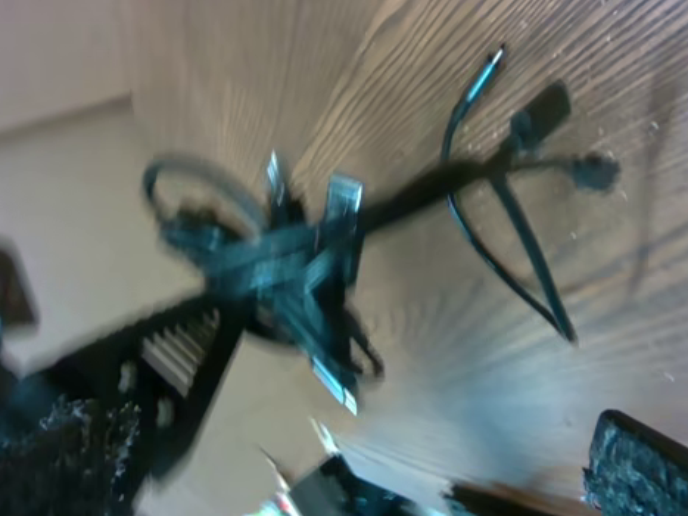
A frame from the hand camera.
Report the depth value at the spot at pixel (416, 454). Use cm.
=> 56.3
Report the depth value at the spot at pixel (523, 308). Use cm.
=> 28.9
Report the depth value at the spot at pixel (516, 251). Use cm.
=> 27.2
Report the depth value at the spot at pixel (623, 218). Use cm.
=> 20.8
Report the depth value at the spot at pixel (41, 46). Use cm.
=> 66.7
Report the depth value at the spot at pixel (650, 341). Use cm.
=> 22.6
